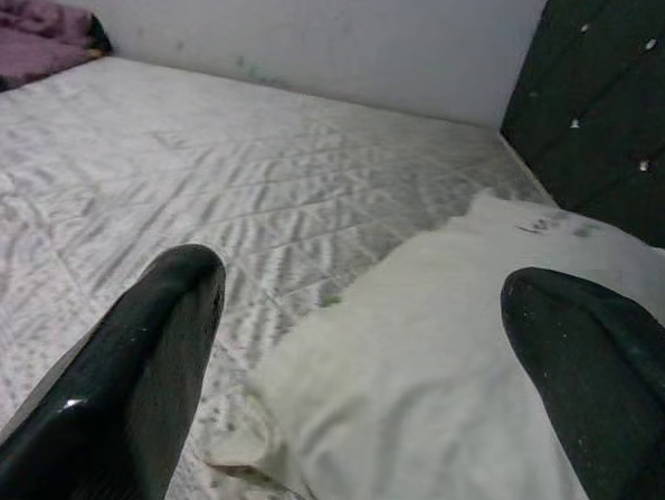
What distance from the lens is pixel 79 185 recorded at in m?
0.753

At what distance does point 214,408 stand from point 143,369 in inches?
16.50

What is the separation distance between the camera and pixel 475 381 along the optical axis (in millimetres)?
334

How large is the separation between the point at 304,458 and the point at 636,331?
0.328 meters

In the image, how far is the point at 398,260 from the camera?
1.631 ft

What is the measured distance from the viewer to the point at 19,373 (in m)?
0.445

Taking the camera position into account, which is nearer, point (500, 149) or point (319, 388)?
point (319, 388)

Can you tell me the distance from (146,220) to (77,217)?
96 millimetres

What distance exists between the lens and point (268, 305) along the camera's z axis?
58.4 cm

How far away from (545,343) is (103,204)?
752 mm

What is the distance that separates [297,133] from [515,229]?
0.704 meters

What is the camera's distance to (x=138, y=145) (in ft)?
2.978

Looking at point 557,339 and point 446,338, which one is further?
point 446,338

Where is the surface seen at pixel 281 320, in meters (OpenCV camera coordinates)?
(-0.064, 0.088, 0.566)

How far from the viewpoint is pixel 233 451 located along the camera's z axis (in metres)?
0.411

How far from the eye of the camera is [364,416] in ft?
1.096

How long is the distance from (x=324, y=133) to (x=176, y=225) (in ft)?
1.845

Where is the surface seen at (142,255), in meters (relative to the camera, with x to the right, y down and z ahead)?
(-0.260, 0.008, 0.625)

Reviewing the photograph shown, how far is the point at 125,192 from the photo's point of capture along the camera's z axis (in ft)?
2.478

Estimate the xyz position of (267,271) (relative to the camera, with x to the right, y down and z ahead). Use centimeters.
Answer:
(-9.2, 3.0, 64.3)

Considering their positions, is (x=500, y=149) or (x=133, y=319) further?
(x=500, y=149)

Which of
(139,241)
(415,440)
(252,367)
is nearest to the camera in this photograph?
(415,440)

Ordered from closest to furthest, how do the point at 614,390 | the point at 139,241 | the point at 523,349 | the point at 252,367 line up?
the point at 614,390 < the point at 523,349 < the point at 252,367 < the point at 139,241
